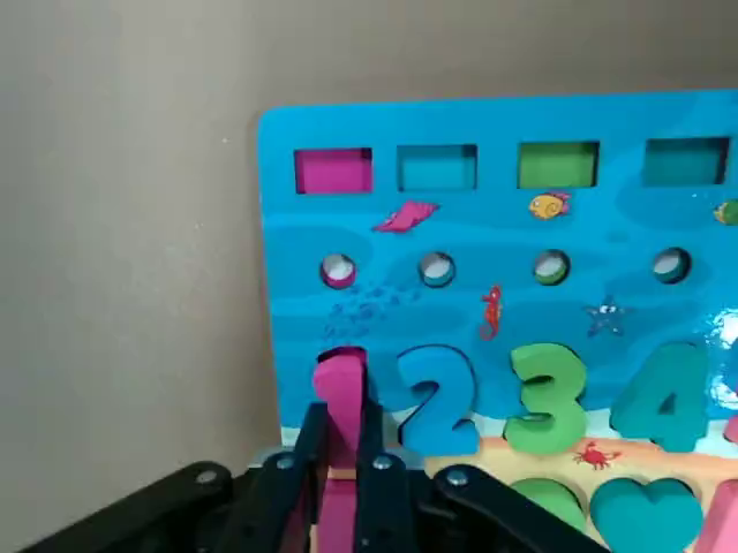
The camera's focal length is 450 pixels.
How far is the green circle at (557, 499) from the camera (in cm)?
16.7
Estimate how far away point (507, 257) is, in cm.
14.3
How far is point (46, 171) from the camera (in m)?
0.152
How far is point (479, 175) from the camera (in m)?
0.137
